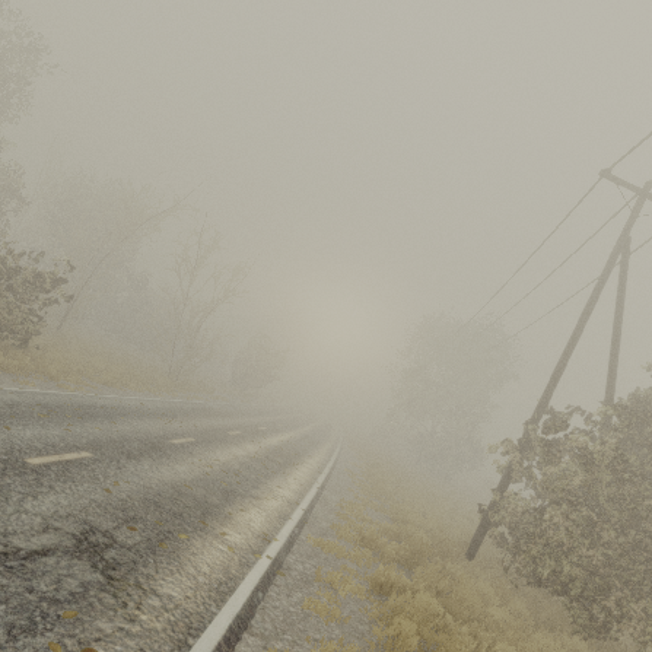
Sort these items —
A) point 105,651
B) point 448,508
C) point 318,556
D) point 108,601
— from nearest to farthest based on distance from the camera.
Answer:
1. point 105,651
2. point 108,601
3. point 318,556
4. point 448,508

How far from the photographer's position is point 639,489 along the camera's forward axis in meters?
9.69

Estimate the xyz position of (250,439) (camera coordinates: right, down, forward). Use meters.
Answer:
(-2.83, 4.28, 16.84)

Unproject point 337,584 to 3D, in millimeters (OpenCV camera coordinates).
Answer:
(183, 4190, 7097)

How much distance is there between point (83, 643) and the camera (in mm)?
3452

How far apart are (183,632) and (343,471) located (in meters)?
16.9

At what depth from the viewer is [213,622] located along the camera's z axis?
4.56 meters

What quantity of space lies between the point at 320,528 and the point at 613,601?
20.5ft

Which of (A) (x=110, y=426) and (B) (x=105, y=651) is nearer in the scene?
(B) (x=105, y=651)

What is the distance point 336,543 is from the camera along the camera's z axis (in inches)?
352

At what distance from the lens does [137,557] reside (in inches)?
201

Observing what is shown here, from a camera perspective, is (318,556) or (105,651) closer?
(105,651)

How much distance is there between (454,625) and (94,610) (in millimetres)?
5660

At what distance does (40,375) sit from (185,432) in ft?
17.0

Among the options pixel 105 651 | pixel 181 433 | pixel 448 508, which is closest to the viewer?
pixel 105 651

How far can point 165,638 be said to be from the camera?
397cm

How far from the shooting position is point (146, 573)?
487 centimetres

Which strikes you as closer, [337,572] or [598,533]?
[337,572]

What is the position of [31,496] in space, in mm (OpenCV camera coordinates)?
(-3627, 2112, 5455)

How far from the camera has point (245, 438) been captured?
54.9ft

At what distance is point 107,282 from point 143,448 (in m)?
31.0

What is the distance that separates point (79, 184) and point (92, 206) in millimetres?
1990

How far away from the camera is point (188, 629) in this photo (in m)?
4.25
